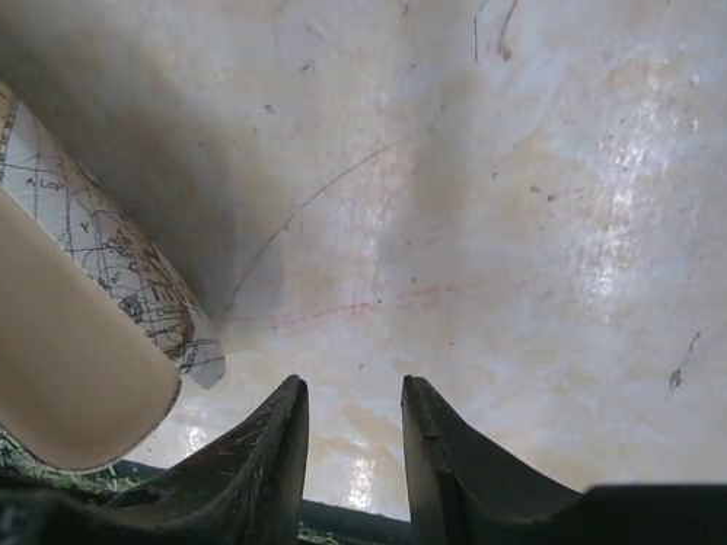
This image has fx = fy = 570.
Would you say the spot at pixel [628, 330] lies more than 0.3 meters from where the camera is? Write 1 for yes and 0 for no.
0

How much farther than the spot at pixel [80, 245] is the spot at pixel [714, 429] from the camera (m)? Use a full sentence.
Depth-wise, the spot at pixel [714, 429] exceeds the spot at pixel [80, 245] by 0.035 meters.

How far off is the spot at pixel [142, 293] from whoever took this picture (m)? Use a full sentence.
From the lens, the spot at pixel [142, 293] is about 0.158 meters away.

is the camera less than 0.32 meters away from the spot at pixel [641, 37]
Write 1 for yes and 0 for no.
1

